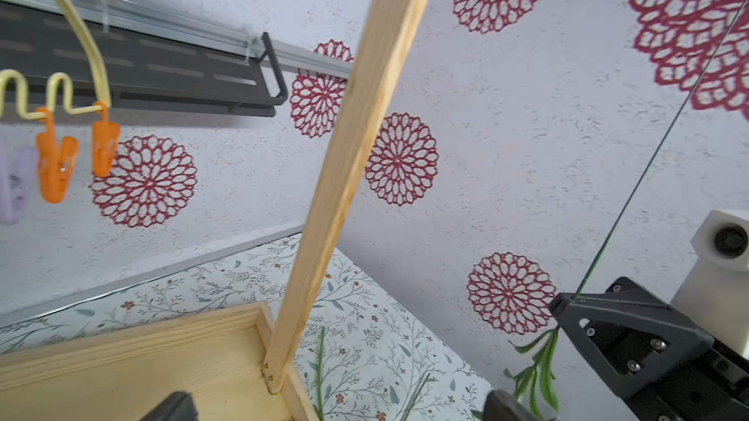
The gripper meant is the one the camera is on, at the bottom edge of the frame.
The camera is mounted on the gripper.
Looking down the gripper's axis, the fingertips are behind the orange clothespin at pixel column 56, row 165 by 20 cm.
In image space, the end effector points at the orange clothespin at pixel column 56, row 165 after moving up.
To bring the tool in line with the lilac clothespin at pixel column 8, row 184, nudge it left.
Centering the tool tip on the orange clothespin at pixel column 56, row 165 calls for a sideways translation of 25 cm to the left.
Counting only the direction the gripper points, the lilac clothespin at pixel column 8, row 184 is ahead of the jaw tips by 15 cm.
